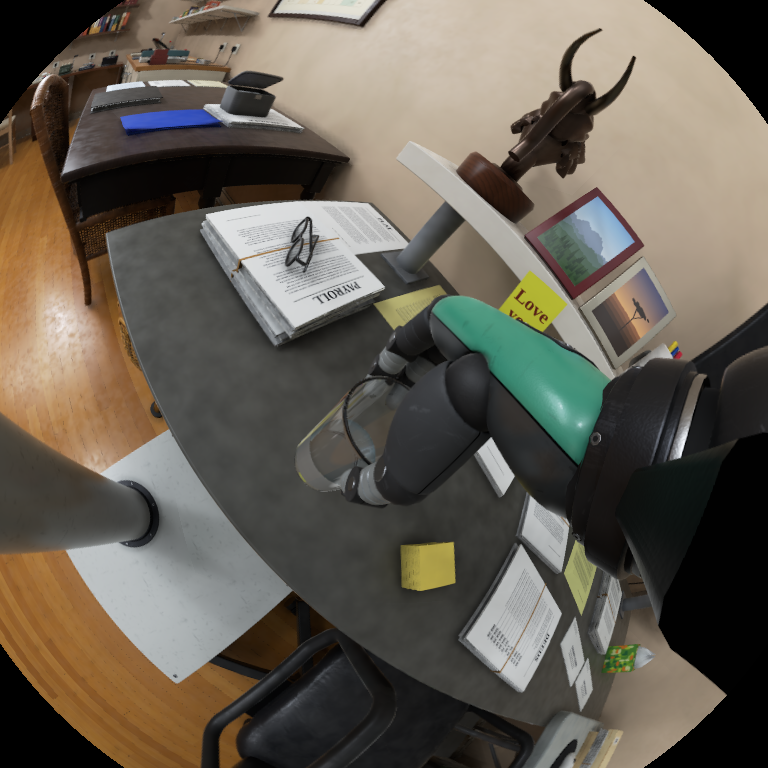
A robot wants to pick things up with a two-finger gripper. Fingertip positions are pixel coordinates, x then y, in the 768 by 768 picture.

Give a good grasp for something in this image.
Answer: [[415, 592], [430, 536]]

